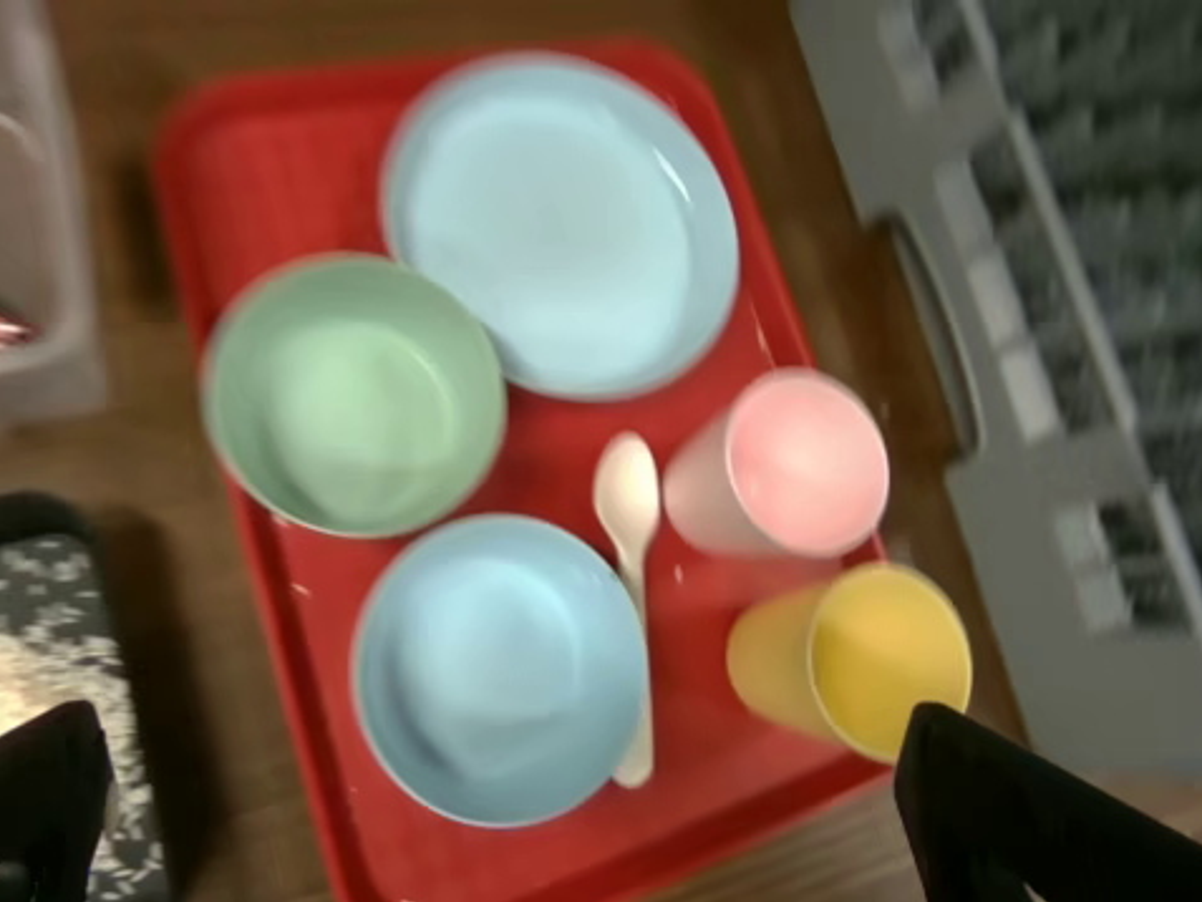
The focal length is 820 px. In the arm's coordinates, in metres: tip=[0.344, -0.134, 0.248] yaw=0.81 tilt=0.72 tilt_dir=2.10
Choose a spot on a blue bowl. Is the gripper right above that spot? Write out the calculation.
Blue bowl: pixel (500, 663)
Where the gripper would land: (365, 675)
Gap right in the picture ~ 0.060 m
Gap up in the picture ~ 0.005 m
Picture right, in the arm's axes = (cos(yaw), sin(yaw)) = (cos(0.81), sin(0.81)) = (0.689, 0.724)
Picture up, in the arm's axes = (-sin(yaw), cos(yaw)) = (-0.724, 0.689)
Move = gap right * picture right + gap up * picture up = 0.060 * (0.689, 0.724) + 0.005 * (-0.724, 0.689) = (0.038, 0.047) m
New position = tip + move = (0.344, -0.134) + (0.038, 0.047) = (0.382, -0.087) m
Distance to move = sqrt(0.038**2 + 0.047**2) = 0.060 m
Lined up (within 0.02 m)? 0.060 >= 0.02, so no
